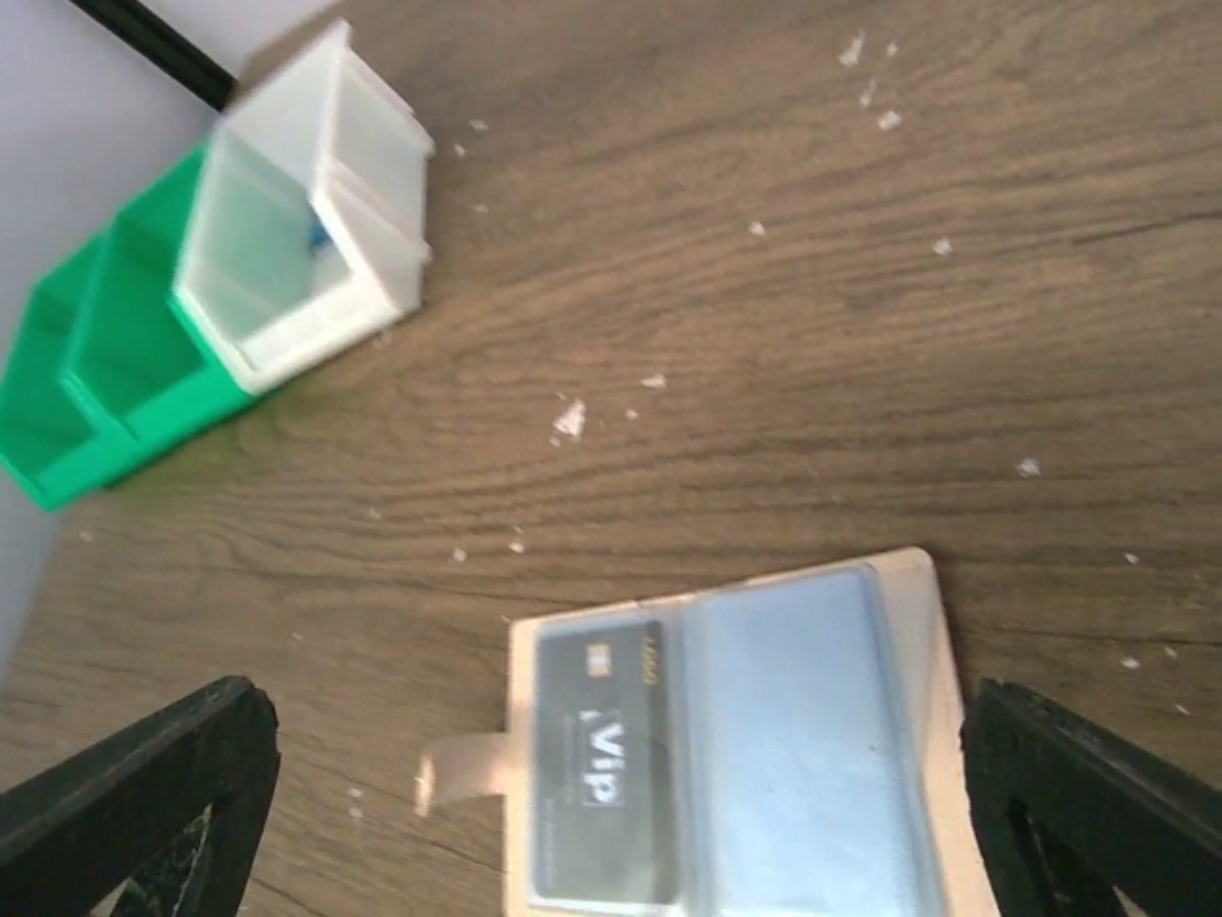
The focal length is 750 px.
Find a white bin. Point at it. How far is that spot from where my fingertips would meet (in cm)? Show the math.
Where the fingertips would meet: at (619, 727), depth ≈ 9.5 cm
White bin: at (302, 258), depth ≈ 48.8 cm
Forward = object depth - fingertip depth = 48.8 - 9.5 = 39.3 cm
Right of the fingertips ≈ -20.2 cm
Down from the fingertips ≈ -16.6 cm
Total distance = √(forward² + right² + down²) = √(39.3² + (-20.2)² + (-16.6)²) = 47.2 cm
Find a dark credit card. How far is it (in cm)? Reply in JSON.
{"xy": [604, 788], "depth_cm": 24.6}
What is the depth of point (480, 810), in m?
0.280
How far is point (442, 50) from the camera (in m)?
0.516
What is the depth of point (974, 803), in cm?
9.1
